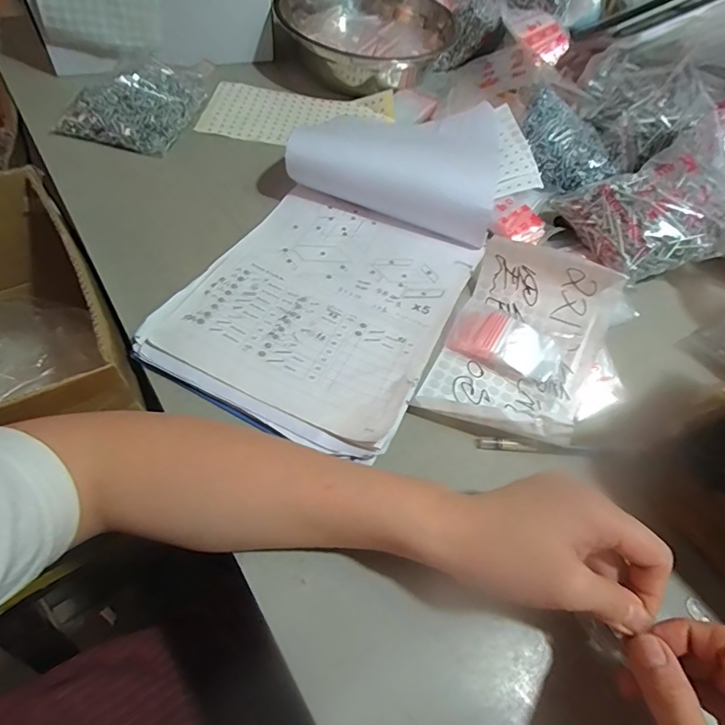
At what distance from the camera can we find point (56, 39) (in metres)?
0.520

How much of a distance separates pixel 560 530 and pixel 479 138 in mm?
453

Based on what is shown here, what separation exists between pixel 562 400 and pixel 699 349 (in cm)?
17.1

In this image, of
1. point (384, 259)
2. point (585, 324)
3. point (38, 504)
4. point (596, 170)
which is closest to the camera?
point (38, 504)

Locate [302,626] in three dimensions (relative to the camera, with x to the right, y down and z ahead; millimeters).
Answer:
(-37, 166, 288)

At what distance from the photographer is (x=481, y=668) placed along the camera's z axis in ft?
0.928

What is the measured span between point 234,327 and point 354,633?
0.246 metres

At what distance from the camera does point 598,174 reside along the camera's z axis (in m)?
0.517

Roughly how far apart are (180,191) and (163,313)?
0.177 meters

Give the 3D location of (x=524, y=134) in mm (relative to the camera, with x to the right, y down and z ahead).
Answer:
(186, -262, 525)

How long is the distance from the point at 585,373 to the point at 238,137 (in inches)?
18.32

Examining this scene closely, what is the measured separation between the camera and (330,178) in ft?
1.581

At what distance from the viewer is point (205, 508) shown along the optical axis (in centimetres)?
26.5

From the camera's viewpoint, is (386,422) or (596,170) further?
(596,170)

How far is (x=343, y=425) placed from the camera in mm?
346

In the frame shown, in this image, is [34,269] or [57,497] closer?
[57,497]

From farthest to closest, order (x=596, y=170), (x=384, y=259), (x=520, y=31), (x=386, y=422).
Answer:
1. (x=520, y=31)
2. (x=596, y=170)
3. (x=384, y=259)
4. (x=386, y=422)

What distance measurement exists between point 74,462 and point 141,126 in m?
0.402

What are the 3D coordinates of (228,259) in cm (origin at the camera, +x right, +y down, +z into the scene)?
(-12.4, -9.5, 42.3)

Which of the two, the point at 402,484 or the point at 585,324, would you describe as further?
the point at 585,324

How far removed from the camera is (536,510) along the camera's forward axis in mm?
253

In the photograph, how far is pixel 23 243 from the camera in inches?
17.97

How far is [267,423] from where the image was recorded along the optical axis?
0.347 m
